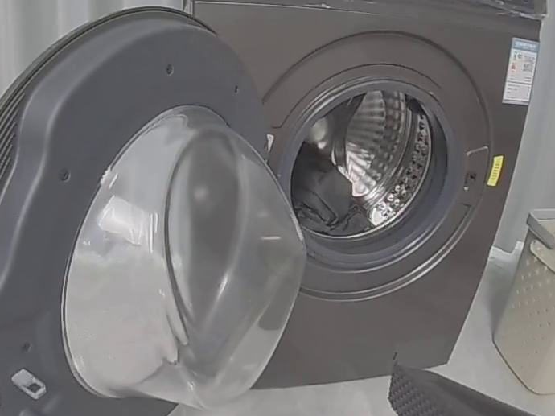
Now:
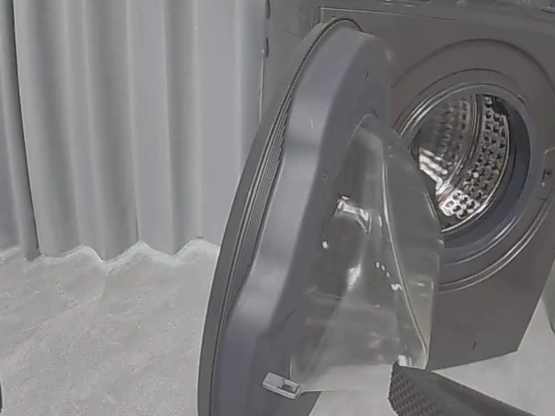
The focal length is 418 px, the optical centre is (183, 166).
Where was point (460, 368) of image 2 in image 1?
[383, 380]
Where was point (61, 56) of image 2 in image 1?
out of view
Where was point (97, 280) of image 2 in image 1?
hidden
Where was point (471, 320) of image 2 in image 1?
[390, 330]
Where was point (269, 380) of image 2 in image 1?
[18, 373]
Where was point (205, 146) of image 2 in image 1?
hidden
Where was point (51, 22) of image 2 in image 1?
out of view
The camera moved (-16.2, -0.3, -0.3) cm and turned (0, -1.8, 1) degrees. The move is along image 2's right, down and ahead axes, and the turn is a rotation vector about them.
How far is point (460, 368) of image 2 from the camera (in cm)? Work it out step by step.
Same point in image 1: (383, 380)
Lens distortion: too large to triangulate
Depth ~ 77.8 cm
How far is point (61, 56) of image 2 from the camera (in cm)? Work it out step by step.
Same point in image 1: out of view, so can't triangulate
Depth ~ 110.5 cm
